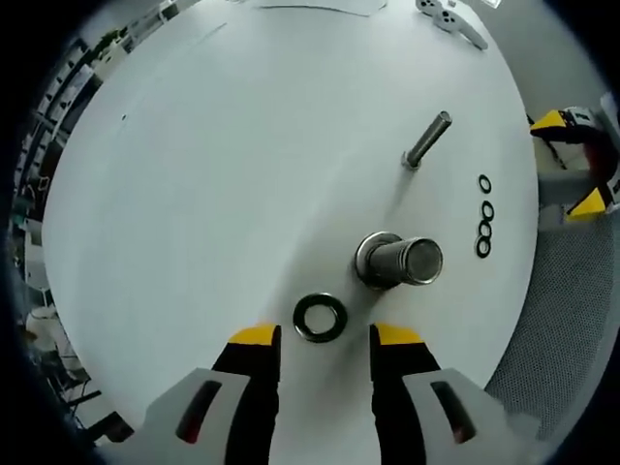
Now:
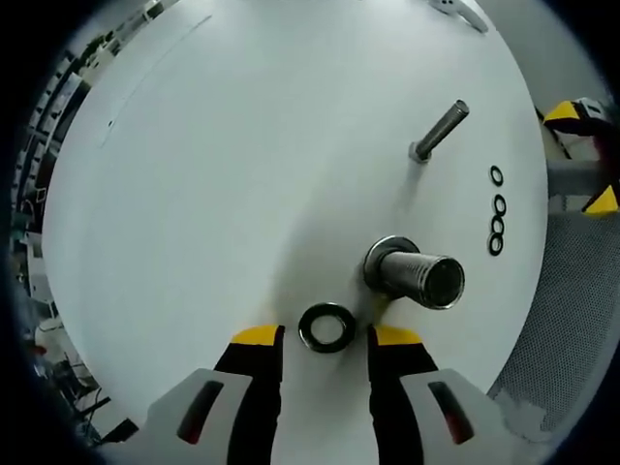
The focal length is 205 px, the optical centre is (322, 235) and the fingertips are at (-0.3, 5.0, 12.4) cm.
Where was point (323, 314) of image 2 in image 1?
[316, 304]
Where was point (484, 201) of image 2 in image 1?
[472, 206]
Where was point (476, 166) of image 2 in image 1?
[464, 174]
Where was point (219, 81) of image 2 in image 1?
[231, 87]
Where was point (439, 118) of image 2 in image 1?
[426, 129]
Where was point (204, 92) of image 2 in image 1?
[217, 96]
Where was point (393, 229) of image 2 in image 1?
[383, 227]
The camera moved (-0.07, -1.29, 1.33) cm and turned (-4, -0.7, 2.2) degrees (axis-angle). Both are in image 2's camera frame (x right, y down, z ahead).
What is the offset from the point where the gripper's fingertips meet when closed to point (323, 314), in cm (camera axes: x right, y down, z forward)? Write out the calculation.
Same point in image 1: (316, 304)
Lens distortion: small
Without the rotation = (316, 304) rotated by (4, 0.7, -2.2) degrees = (321, 289)
Parallax in y = 289 - 314 = -25 px
Pixels from centre = 289 - 235 = 54 px
Depth = (focal length × move down - pixels from centre × move ahead) / parallax = (205 × (-1.29) - 54 × 1.33) / (-25) = (-264.45 - 71.82) / (-25) = -336.27 / (-25) = 13.5 cm
Right of the camera ≈ 0.1 cm
Down from the camera ≈ 5.5 cm
Offset = (right, down, depth) - fingertips = (0.1, 5.5, 13.5) - (-0.3, 5.0, 12.4) = (0.4, 0.5, 1.1) cm
Is that point where the fingertips would close? maybe
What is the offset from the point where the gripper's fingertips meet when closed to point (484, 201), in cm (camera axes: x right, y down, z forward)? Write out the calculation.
Same point in image 1: (472, 206)
Lens distortion: large, but it mostly cancels out here
Without the rotation = (472, 206) rotated by (4, 0.7, -2.2) degrees = (476, 185)
Parallax in y = 185 - 201 = -16 px
Pixels from centre = 185 - 235 = -50 px
Depth = (focal length × move down - pixels from centre × move ahead) / parallax = (205 × (-1.29) - (-50) × 1.33) / (-16) = (-264.45 - (-66.5)) / (-16) = -197.95 / (-16) = 12.4 cm
Right of the camera ≈ 12.9 cm
Down from the camera ≈ -2.8 cm
Offset = (right, down, depth) - fingertips = (12.9, -2.8, 12.4) - (-0.3, 5.0, 12.4) = (13.2, -7.8, 0.0) cm
Is that point where the fingertips would close? no
